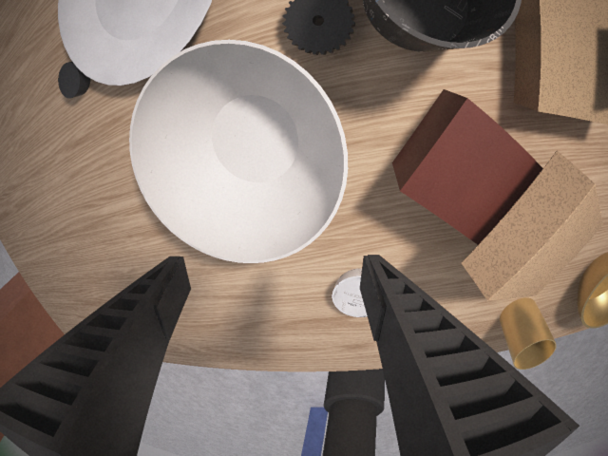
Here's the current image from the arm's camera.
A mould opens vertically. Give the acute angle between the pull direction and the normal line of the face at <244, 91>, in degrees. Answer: 42
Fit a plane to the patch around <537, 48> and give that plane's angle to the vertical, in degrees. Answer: 3
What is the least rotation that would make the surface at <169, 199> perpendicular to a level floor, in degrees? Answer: 25
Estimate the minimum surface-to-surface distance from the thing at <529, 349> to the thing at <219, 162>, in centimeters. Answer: 22.8
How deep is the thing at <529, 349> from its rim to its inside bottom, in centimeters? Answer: 5.8
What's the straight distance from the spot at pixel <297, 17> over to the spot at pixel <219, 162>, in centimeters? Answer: 13.0
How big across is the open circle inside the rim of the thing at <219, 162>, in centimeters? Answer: 14.5
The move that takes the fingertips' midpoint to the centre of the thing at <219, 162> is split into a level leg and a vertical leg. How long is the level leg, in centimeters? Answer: 5.3
